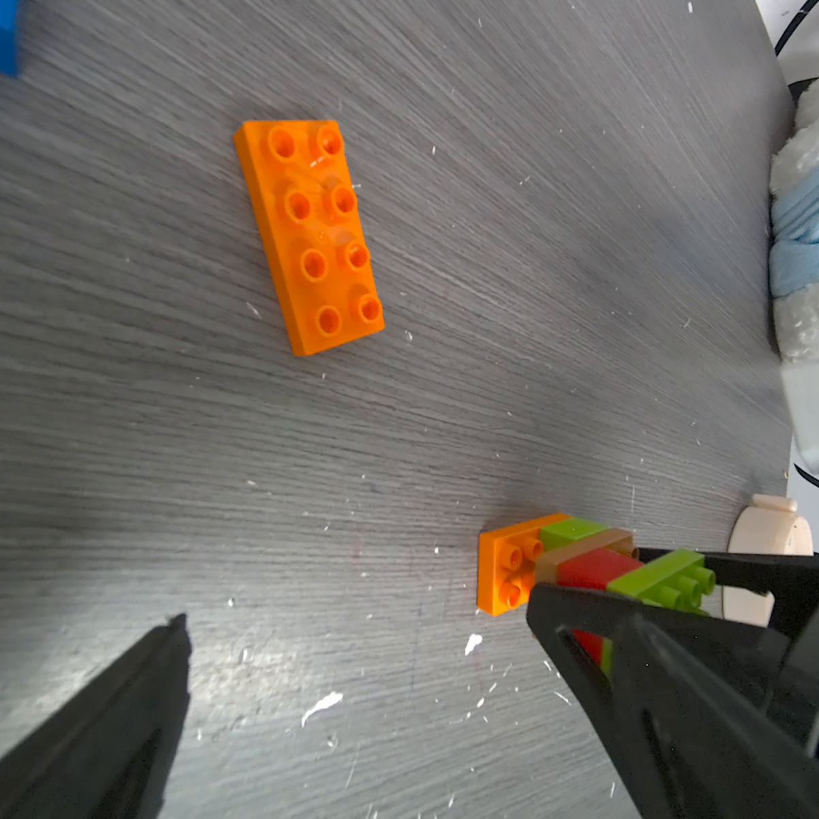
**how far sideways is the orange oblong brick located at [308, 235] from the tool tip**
1.0in to the left

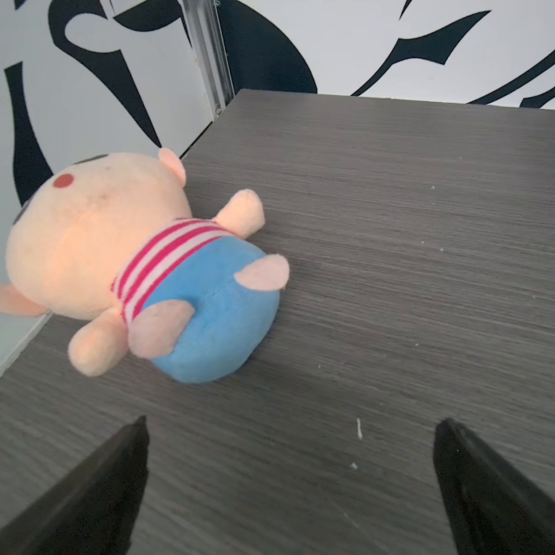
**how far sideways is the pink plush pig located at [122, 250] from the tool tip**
3.5in to the left

